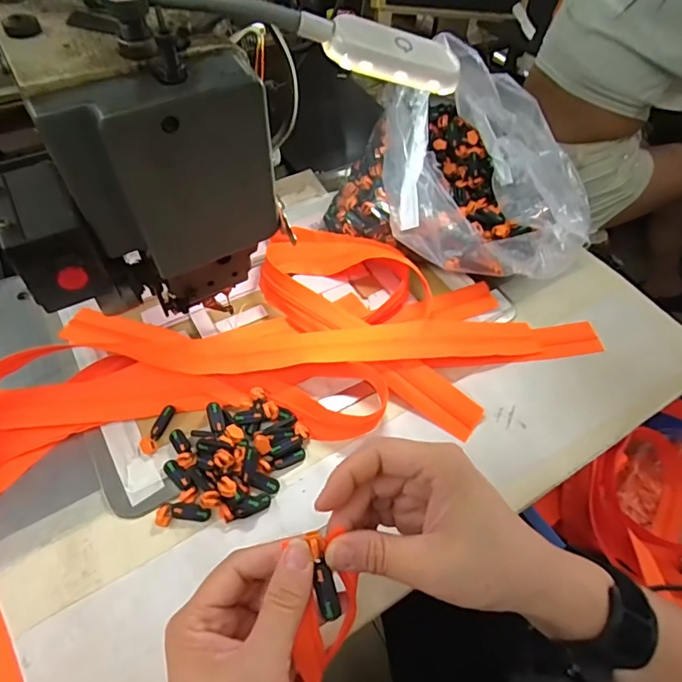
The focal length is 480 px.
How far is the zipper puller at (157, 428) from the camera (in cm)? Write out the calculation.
Endpoints: (170, 405), (144, 455)
Physical span ≈ 4.2 cm
Apparent span = √((170 − 144)² + (455 − 405)²) = 56 px
Distance = focal length × physical span / apparent span = 480 × 4.2 / 56 = 36.0 cm
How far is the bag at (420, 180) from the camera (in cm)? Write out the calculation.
Endpoints: (386, 97), (584, 246)
Physical span ≈ 21.0 cm
Apparent span = √((584 − 386)² + (246 − 97)²) = 248 px
Distance = focal length × physical span / apparent span = 480 × 21.0 / 248 = 40.6 cm
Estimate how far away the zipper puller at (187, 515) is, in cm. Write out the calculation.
Endpoints: (154, 519), (211, 511)
Physical span ≈ 3.9 cm
Apparent span = √((211 − 154)² + (519 − 511)²) = 58 px
Distance = focal length × physical span / apparent span = 480 × 3.9 / 58 = 32.3 cm
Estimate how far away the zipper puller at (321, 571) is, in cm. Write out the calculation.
Endpoints: (312, 532), (333, 620)
Physical span ≈ 4.7 cm
Apparent span = √((333 − 312)² + (620 − 532)²) = 90 px
Distance = focal length × physical span / apparent span = 480 × 4.7 / 90 = 25.1 cm
